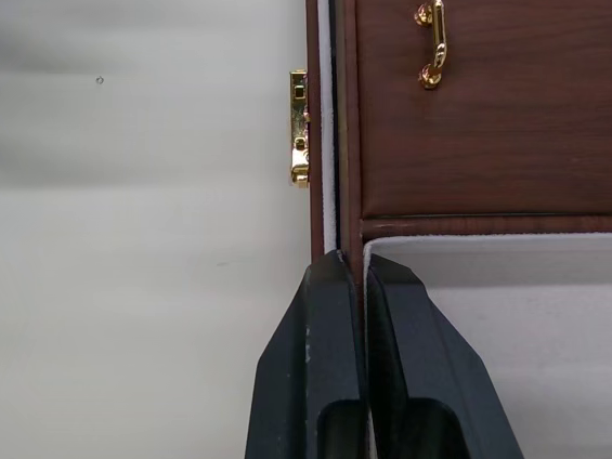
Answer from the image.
**I'd like the distance from the camera to point (419, 147). Report lengths in centimetres.**
9.0 cm.

**Estimate how far from the lens point (180, 136) is. Report lengths in centimetres.**
18.3 cm.

**If you measured straight from point (590, 414) to point (328, 115) with a ruler, what would you get? Report lengths in centimetres.**
9.9 cm.

**Compute the depth of point (328, 115) in camera coordinates. Report lengths in centimetres.**
10.6 cm.

**Tell me the distance from the camera to point (383, 453). Report lengths in centimetres.**
6.7 cm.

**Distance between point (419, 147) and point (383, 453) please
Report lengths in centimetres.**
6.0 cm.

